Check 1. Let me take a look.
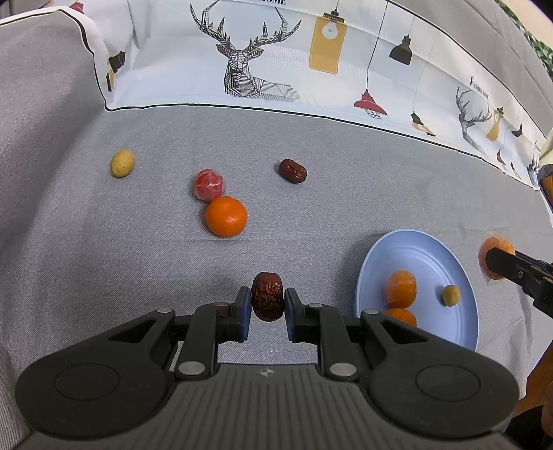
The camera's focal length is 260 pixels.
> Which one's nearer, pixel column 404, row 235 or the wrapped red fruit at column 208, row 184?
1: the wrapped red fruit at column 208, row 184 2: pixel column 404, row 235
1: the wrapped red fruit at column 208, row 184
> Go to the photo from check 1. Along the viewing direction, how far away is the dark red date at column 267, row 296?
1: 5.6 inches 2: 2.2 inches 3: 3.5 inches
1: 5.6 inches
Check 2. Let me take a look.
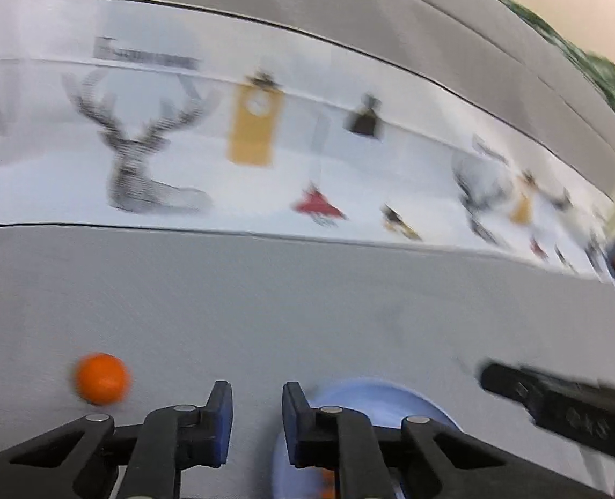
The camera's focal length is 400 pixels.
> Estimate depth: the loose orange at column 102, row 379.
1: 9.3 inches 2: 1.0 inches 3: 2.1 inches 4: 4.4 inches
1: 9.3 inches
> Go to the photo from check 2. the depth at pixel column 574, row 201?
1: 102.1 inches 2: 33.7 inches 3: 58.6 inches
2: 33.7 inches
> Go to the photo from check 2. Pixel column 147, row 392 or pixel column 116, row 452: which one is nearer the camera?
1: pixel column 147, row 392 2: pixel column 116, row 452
2: pixel column 116, row 452
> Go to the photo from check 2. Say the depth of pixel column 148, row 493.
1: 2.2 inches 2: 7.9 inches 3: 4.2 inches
1: 2.2 inches
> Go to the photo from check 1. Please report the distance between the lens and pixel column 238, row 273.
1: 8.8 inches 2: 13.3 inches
1: 8.8 inches
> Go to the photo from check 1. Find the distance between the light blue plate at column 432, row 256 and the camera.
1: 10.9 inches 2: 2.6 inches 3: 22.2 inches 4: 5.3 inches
1: 10.9 inches
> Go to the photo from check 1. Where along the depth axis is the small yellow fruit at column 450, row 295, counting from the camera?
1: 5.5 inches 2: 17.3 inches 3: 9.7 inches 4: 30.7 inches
3: 9.7 inches
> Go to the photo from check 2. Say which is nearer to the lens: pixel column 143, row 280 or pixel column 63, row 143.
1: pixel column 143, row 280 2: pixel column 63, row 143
1: pixel column 143, row 280
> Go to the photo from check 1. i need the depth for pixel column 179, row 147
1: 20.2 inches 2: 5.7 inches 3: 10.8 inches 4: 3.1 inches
3: 10.8 inches
